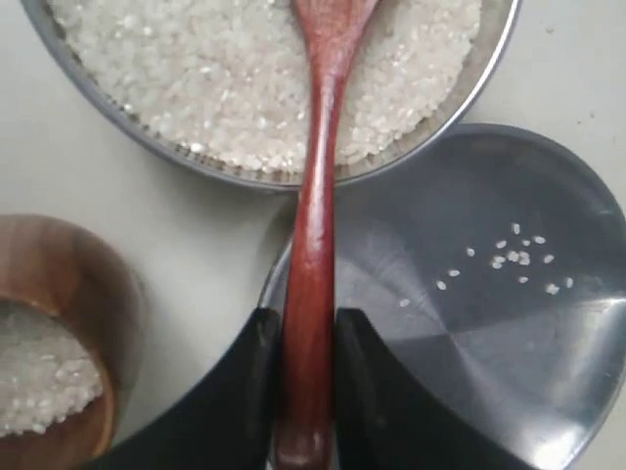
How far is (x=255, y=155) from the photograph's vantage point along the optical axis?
0.14 m

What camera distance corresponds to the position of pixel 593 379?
0.831ft

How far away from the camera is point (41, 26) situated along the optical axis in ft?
0.35

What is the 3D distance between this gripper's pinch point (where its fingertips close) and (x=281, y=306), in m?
0.08

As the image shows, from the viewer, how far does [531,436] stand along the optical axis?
253 mm

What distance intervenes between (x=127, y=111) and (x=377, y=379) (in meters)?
0.09

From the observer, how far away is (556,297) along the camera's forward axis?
247mm

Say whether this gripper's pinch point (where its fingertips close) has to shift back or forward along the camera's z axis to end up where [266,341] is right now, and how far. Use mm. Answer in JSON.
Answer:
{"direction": "back", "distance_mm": 24}

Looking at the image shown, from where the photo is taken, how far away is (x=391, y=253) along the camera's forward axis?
8.57 inches

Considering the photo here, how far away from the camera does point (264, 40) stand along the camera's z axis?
0.13 meters

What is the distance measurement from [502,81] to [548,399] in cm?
16.4

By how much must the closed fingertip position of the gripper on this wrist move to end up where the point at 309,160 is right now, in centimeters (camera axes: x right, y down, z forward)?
(0.0, -4.6, 0.3)

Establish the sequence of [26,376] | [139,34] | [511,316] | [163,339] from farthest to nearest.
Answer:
[511,316] > [163,339] > [26,376] > [139,34]

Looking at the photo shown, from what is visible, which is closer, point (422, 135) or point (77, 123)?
point (422, 135)

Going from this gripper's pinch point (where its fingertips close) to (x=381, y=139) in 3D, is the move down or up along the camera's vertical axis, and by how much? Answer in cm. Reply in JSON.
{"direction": "up", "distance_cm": 5.5}

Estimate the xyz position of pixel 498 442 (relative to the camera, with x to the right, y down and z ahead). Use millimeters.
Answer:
(96, 117, 251)

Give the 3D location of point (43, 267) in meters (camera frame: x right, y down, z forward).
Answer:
(-0.066, 0.013, 0.121)

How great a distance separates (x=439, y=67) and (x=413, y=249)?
94 mm

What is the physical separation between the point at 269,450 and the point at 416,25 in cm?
12.2

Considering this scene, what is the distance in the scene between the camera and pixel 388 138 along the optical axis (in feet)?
0.49

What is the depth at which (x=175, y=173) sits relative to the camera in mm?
187

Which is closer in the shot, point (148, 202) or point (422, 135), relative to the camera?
point (422, 135)

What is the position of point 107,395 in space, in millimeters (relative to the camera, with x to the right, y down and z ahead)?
(-49, 43, 117)

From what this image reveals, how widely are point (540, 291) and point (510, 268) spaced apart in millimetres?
23

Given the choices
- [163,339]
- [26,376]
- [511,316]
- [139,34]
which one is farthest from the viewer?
[511,316]

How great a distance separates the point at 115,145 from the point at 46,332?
0.07 m

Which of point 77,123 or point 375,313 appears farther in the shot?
point 375,313
